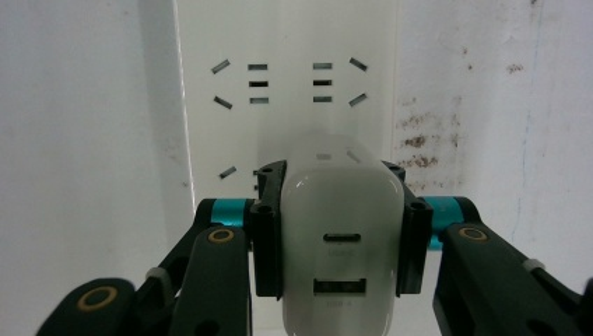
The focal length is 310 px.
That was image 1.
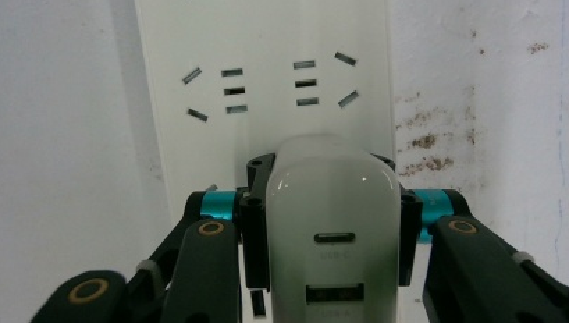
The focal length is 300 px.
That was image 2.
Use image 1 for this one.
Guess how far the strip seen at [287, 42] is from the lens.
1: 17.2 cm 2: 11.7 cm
2: 11.7 cm
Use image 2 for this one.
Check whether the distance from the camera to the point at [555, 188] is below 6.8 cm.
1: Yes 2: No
2: No
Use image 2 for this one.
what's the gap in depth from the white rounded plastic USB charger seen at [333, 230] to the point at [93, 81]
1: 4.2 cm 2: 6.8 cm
2: 6.8 cm
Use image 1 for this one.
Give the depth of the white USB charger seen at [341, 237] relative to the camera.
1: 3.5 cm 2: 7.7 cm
2: 7.7 cm
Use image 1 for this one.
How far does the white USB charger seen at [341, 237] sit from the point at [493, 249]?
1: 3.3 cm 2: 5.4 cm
1: 3.3 cm
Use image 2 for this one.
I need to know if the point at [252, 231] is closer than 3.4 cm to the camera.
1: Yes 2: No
2: No
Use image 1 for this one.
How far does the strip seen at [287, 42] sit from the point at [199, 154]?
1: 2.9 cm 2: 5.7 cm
2: 5.7 cm
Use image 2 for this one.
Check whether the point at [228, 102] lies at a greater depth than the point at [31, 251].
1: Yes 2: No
2: No
